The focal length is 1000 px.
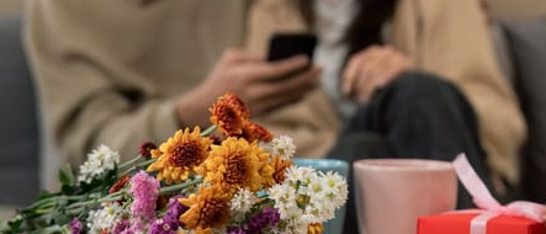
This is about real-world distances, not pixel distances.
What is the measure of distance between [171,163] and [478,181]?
0.35m

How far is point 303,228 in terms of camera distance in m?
0.74

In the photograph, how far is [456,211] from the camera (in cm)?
98

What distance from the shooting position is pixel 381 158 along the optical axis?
134 cm

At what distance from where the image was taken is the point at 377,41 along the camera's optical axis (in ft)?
6.17

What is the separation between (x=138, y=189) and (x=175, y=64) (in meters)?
1.31

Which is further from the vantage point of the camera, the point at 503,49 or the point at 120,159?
the point at 503,49

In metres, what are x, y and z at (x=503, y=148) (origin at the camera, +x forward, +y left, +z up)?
(1.74, -0.41, -0.06)

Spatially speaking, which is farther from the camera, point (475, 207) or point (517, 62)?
point (517, 62)

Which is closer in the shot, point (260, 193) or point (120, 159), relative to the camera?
point (260, 193)

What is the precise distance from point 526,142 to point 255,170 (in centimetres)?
138

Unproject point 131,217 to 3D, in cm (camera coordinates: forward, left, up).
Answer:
(76, 11, -8)

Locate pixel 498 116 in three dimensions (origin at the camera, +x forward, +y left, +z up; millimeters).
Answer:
(1762, -402, 1)

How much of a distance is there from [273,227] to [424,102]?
654 millimetres

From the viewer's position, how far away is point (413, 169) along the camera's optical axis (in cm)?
102

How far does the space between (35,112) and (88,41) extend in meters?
0.21

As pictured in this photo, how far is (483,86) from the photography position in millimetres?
1834

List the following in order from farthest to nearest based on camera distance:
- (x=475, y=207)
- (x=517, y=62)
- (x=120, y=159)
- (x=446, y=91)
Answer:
(x=517, y=62), (x=446, y=91), (x=475, y=207), (x=120, y=159)

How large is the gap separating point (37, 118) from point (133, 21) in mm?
285

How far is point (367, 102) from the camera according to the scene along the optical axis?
1.53 meters

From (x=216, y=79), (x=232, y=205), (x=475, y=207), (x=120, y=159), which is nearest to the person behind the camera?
(x=232, y=205)

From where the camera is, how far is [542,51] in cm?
201

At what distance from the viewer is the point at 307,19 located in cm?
194
